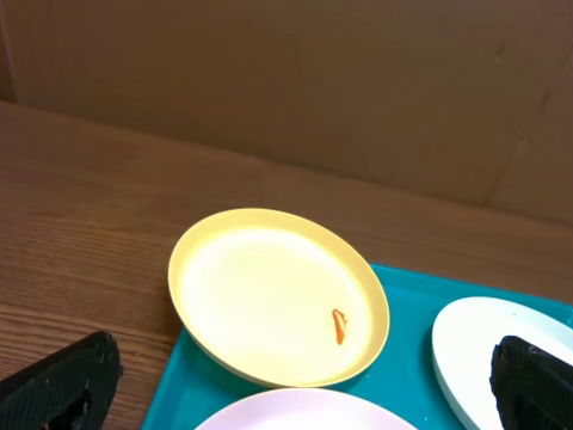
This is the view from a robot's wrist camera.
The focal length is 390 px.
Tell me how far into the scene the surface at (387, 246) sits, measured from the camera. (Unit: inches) 18.2 in.
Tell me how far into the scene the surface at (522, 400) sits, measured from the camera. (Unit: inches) 3.2 in.
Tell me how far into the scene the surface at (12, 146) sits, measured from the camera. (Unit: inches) 19.3 in.
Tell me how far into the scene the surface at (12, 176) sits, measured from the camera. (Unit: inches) 17.2 in.
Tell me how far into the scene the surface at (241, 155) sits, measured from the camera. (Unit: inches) 23.8 in.
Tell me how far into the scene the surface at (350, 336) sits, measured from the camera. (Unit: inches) 12.4 in.
